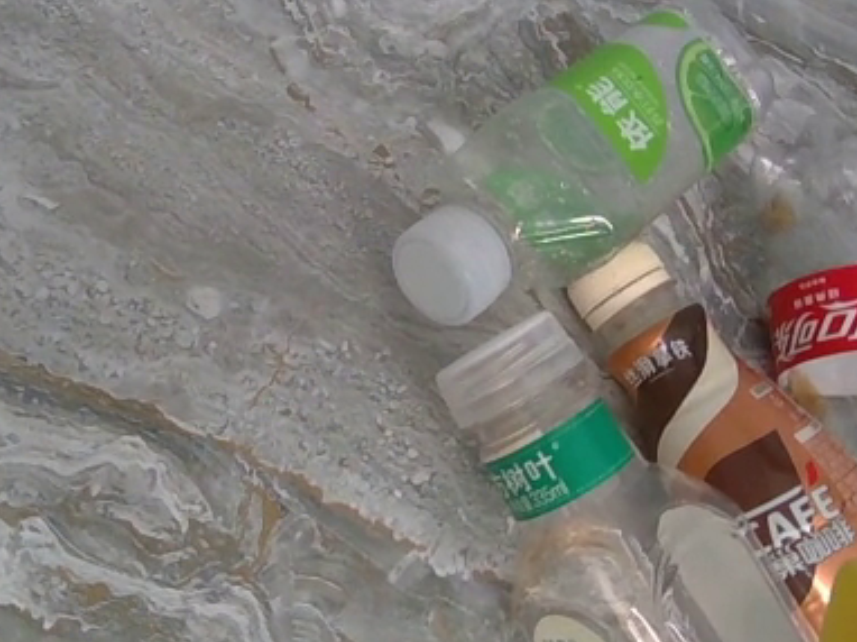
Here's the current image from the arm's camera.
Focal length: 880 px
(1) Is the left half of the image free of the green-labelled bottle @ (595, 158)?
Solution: yes
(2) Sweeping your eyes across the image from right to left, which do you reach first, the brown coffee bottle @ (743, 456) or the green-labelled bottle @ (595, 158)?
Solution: the brown coffee bottle
